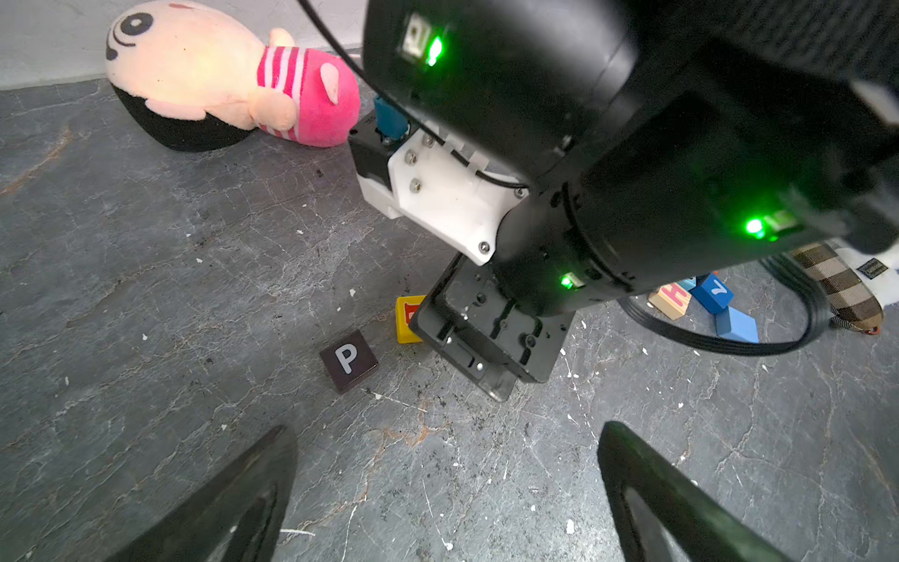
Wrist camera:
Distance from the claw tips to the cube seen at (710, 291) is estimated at 357 mm.
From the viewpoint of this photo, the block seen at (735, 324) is 312 mm away.
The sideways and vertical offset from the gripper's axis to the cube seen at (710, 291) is 271 mm right and 80 mm down.
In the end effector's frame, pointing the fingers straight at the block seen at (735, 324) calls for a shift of 284 mm right and 100 mm down.
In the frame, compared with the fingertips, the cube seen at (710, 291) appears higher.
